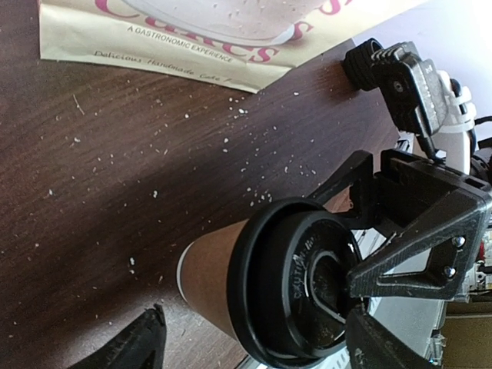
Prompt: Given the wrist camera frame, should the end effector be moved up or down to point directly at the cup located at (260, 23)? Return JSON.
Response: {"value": "up"}

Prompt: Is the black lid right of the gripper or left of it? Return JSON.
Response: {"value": "right"}

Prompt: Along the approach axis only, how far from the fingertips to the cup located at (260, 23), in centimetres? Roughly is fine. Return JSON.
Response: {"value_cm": 11}

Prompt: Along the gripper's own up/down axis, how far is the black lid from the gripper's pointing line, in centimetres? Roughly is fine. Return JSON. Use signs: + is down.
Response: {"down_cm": -1}

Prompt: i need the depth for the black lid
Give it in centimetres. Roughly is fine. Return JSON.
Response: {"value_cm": 9}

